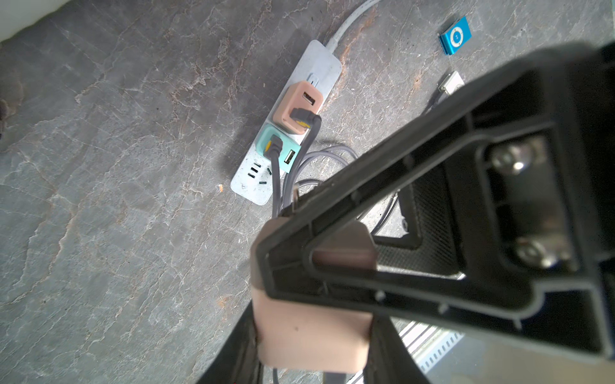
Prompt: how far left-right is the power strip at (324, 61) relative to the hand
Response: Right 15 millimetres

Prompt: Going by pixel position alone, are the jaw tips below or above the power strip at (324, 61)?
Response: Below

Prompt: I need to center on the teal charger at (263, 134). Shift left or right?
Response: Left

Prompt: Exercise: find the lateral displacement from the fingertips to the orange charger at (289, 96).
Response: Left 19 millimetres

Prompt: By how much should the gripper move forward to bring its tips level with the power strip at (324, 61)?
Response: Around 200 millimetres

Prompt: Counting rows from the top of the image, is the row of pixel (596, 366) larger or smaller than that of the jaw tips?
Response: Larger

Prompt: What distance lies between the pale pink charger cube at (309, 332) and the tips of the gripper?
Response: Around 22 millimetres

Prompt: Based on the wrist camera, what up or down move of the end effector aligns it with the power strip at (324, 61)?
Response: Up 95 millimetres

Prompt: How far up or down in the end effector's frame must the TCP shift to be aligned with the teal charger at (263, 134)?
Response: Up 38 millimetres

